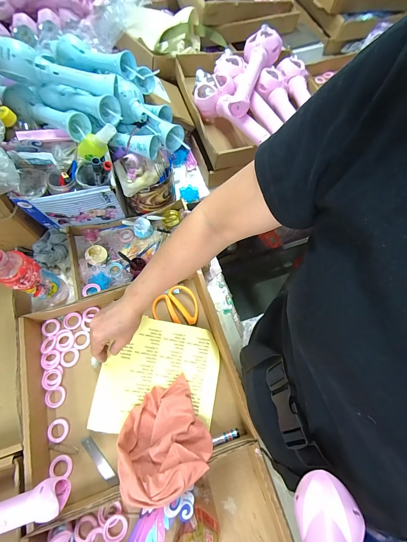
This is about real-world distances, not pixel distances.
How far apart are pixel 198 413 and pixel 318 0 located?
1.502 meters

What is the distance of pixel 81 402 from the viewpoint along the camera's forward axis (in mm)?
485

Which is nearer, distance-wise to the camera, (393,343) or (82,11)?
(393,343)

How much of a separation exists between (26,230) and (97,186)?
0.628ft

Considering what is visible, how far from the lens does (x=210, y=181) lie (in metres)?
0.682

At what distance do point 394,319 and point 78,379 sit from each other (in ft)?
1.760

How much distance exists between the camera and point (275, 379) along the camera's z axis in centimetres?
30.2

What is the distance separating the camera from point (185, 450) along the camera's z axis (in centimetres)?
41.0

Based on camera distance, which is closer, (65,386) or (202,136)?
(65,386)

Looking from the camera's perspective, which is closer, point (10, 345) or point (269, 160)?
point (269, 160)

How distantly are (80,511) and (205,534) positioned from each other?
0.192 m

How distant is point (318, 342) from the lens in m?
0.191

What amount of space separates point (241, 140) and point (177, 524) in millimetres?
868

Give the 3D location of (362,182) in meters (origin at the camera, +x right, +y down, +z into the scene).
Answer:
(0.101, -0.056, 0.159)

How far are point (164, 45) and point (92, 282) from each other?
691mm

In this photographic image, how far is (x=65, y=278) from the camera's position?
583mm

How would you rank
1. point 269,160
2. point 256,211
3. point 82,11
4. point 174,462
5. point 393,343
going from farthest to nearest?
point 82,11, point 174,462, point 256,211, point 269,160, point 393,343

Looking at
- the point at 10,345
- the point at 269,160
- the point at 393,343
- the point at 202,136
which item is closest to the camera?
the point at 393,343

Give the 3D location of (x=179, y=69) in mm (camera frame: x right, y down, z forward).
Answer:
(-65, -559, 694)

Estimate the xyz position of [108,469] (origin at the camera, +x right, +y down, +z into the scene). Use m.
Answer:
(-0.166, 0.349, 0.441)

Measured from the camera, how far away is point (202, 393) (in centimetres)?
48.5

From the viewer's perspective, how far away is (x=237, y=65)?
69.3 centimetres

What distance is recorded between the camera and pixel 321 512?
19.8cm
